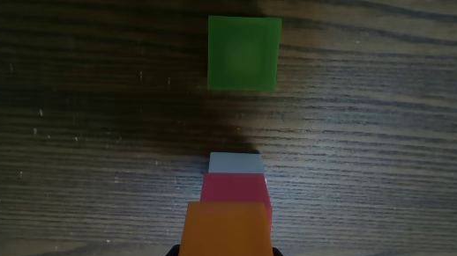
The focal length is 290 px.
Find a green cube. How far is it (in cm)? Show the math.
Pixel: (244, 53)
Edges: (242, 91), (245, 18)
Span in pixels = √((245 − 242)² + (91 − 18)²) = 73 px
True span ≈ 2.6 cm
Depth = focal length × true span ÷ span in pixels = 290 × 2.6 ÷ 73 = 10.3 cm
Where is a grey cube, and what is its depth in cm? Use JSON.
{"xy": [235, 163], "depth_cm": 14.0}
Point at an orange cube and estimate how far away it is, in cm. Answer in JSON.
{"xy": [226, 237], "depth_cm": 8.1}
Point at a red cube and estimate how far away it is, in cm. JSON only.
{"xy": [238, 193], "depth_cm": 11.2}
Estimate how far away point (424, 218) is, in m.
0.166
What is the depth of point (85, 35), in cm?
12.8
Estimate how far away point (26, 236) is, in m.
0.170
